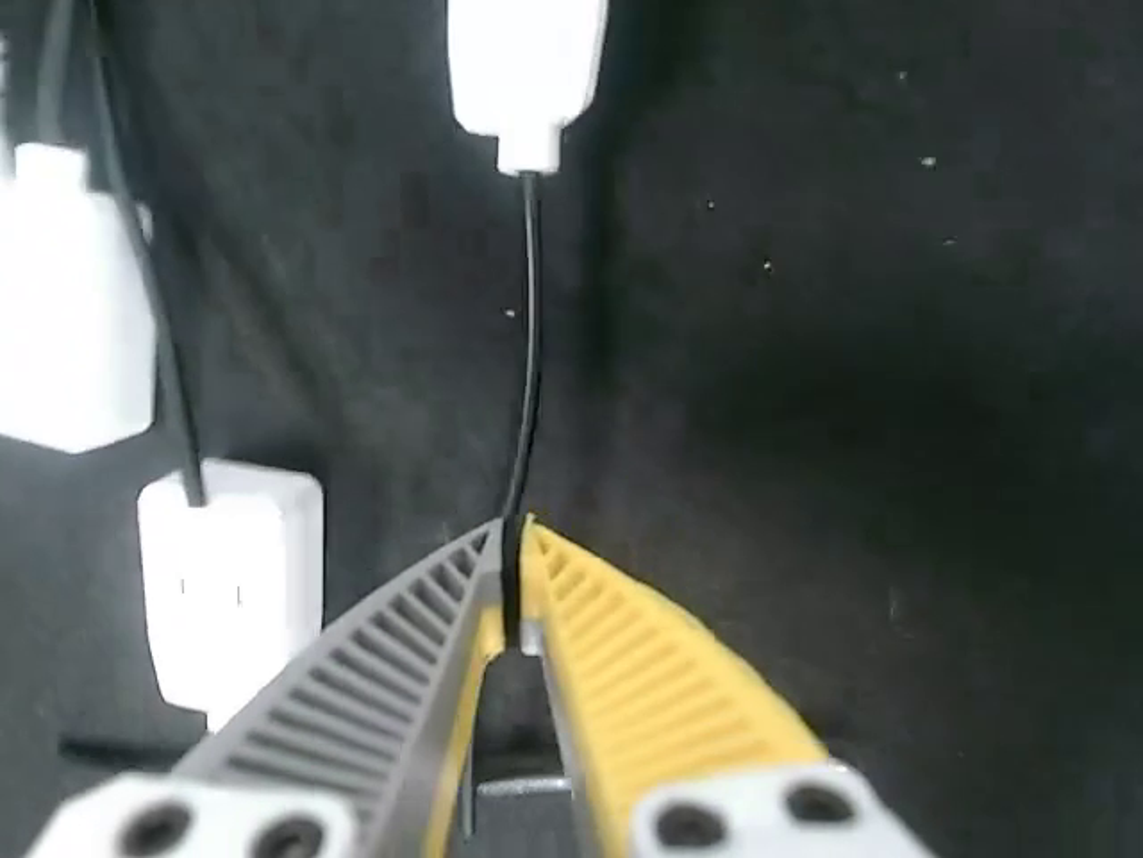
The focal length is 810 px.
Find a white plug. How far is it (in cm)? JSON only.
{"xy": [233, 567], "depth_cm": 15.5}
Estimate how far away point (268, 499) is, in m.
0.154
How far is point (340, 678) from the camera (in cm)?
9.1
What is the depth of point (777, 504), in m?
0.154
